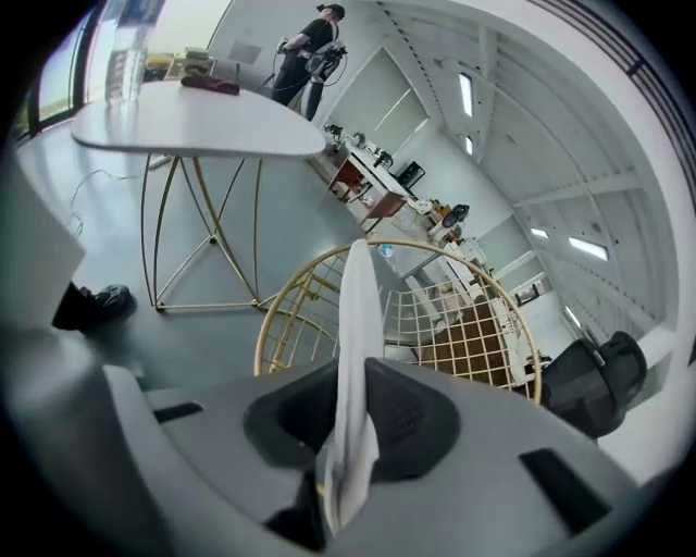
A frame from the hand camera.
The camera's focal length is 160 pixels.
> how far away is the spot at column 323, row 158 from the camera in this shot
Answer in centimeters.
about 285.8 centimeters
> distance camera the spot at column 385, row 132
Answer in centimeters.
about 386.4 centimeters
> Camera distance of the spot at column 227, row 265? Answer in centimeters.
about 67.8 centimeters
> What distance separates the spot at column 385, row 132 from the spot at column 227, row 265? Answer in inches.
about 216.3 inches
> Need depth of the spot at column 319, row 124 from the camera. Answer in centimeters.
about 267.0 centimeters
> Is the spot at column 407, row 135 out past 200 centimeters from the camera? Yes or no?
yes
